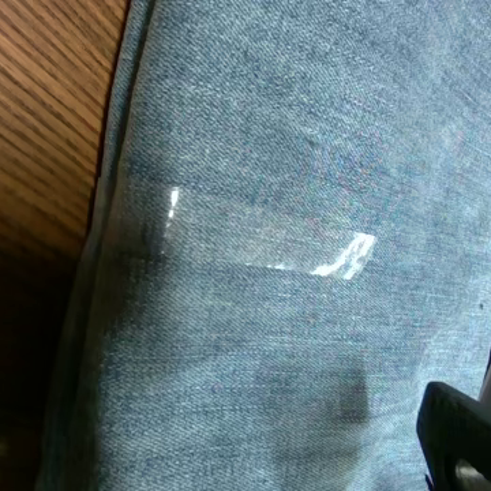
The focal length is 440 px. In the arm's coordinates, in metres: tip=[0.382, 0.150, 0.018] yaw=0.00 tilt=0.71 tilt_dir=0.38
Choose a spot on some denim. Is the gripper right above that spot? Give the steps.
Denim: at (291, 274)
Where the gripper would land: (204, 403)
Error right in the image: about 0.021 m
Error up in the image: about 0.026 m
Image right, in the arm's axes = (cos(yaw), sin(yaw)) = (cos(0.00), sin(0.00)) = (1.000, 0.000)
Image up, in the arm's axes = (-sin(yaw), cos(yaw)) = (0.000, 1.000)
Move = error right * image right + error up * image up = 0.021 * (1.000, 0.000) + 0.026 * (0.000, 1.000) = (0.021, 0.026) m
New position = tip + move = (0.382, 0.150) + (0.021, 0.026) = (0.403, 0.176) m
Length of the move = sqrt(0.021^2 + 0.026^2) = 0.033 m
Lined up (within 0.02 m)? 0.033 >= 0.02, so no
